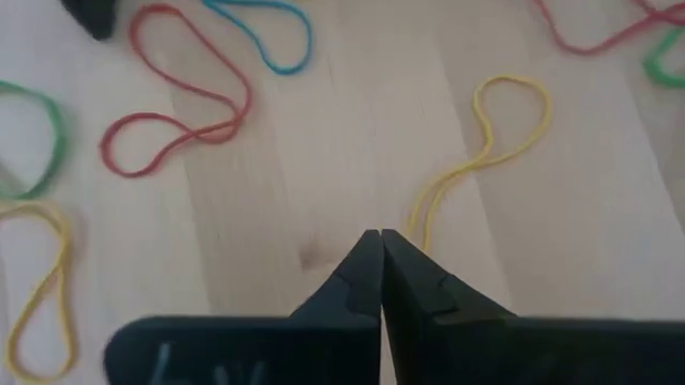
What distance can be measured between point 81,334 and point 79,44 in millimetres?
146

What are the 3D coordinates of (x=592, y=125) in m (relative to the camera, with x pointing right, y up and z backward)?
(0.130, 0.034, -0.178)

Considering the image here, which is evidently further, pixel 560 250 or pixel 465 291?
pixel 560 250

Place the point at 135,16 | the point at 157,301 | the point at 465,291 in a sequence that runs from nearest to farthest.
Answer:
the point at 465,291 < the point at 157,301 < the point at 135,16

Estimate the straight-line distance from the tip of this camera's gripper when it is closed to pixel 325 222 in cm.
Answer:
6.3

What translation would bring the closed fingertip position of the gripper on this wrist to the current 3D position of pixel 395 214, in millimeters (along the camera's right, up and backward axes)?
(16, 7, -61)

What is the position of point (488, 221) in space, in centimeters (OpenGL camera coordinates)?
(7.2, -1.5, -17.0)

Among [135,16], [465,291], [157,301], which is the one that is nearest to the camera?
[465,291]

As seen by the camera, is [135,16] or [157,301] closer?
[157,301]

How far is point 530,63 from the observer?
182mm

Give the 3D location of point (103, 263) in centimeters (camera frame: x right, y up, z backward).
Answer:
(-11.4, -3.5, -16.4)

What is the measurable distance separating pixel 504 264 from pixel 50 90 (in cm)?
24.4

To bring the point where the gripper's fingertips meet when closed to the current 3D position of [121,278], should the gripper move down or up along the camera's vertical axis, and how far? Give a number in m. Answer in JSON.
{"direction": "down", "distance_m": 0.023}

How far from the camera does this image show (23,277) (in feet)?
0.534

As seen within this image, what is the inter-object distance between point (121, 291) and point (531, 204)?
20.3 cm

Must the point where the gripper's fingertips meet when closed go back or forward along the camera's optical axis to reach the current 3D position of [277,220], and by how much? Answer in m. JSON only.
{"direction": "forward", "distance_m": 0.060}

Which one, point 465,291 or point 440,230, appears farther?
point 440,230

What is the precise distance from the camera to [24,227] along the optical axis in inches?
6.54

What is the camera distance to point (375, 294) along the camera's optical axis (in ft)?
0.218

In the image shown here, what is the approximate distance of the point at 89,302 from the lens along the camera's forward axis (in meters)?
0.162

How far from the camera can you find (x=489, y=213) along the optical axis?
0.561 ft

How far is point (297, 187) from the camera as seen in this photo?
0.171 m

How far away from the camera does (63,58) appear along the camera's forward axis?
0.179m

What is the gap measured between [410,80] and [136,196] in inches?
5.87

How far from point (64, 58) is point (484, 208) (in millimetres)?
228

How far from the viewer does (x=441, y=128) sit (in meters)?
0.177

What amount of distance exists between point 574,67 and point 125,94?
23.4cm
